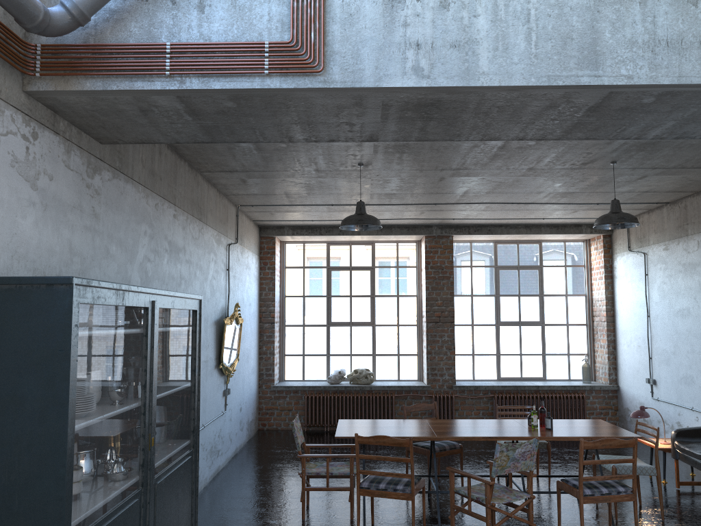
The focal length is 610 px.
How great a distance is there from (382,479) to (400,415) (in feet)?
18.6

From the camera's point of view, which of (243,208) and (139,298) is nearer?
(139,298)

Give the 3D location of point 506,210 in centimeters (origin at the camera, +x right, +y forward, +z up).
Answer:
(262, 1020, 88)

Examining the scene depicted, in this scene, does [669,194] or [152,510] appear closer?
[152,510]

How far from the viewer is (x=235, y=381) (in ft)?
31.2

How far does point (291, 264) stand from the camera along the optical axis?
41.4 ft

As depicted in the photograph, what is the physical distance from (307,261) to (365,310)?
1583 millimetres

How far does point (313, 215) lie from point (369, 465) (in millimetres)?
4292

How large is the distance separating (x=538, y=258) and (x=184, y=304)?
368 inches

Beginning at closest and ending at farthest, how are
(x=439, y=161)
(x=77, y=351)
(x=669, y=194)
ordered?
(x=77, y=351)
(x=439, y=161)
(x=669, y=194)

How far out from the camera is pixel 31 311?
290cm

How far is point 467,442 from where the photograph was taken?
10.3 m

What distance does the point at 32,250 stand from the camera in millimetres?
3657

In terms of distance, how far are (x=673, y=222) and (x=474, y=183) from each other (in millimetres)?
3576

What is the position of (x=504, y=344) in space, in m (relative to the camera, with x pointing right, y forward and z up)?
(3.14, 12.39, -1.66)

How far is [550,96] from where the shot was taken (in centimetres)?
368

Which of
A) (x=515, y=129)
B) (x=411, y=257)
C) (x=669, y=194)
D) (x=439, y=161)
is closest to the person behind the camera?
(x=515, y=129)

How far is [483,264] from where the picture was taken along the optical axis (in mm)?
12546

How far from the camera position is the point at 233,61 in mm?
3544

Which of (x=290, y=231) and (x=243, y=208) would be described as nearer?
(x=243, y=208)

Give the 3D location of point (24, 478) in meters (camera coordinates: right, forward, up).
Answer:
(-1.52, 2.83, -1.00)

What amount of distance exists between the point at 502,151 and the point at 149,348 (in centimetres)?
434

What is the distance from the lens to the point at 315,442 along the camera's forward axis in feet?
33.8
